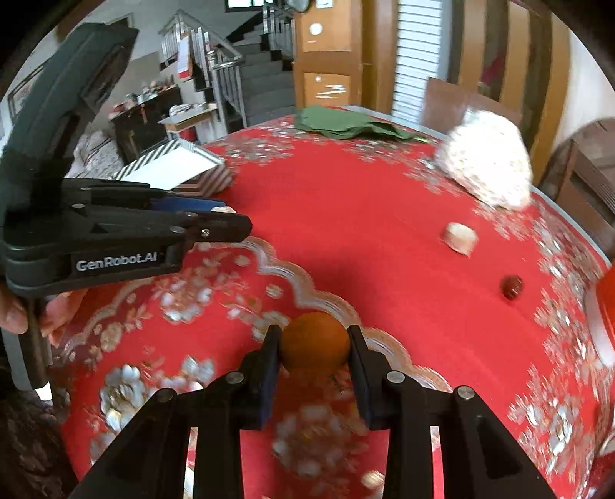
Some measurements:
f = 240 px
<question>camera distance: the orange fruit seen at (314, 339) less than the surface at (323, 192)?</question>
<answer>yes</answer>
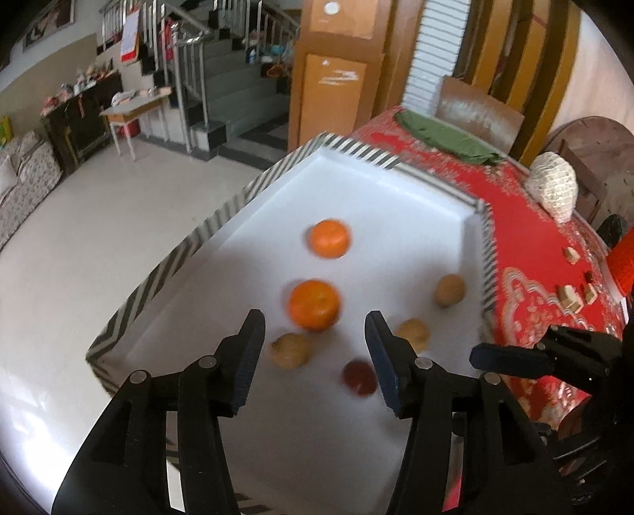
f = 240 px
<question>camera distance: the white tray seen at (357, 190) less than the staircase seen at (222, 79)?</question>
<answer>yes</answer>
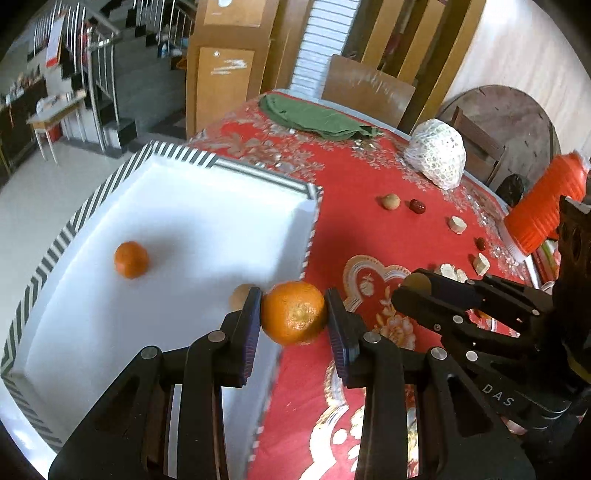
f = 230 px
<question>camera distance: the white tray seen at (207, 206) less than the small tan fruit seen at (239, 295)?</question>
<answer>no</answer>
